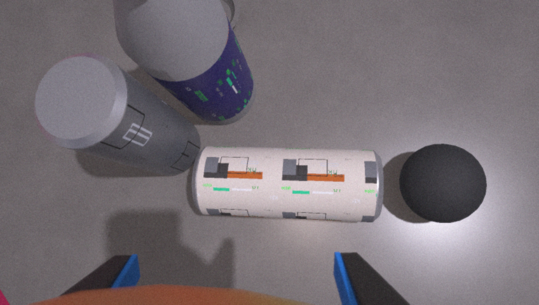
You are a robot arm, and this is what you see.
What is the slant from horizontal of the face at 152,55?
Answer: 64 deg
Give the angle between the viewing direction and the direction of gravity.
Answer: 12 deg
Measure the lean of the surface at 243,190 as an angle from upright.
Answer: 70 deg
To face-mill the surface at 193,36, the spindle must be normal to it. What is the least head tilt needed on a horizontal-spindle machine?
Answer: 27 deg
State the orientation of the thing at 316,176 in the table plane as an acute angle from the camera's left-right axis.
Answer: 3 deg
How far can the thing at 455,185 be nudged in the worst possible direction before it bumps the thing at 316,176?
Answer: 0.6in
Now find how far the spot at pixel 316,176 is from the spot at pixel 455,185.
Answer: 3.5in
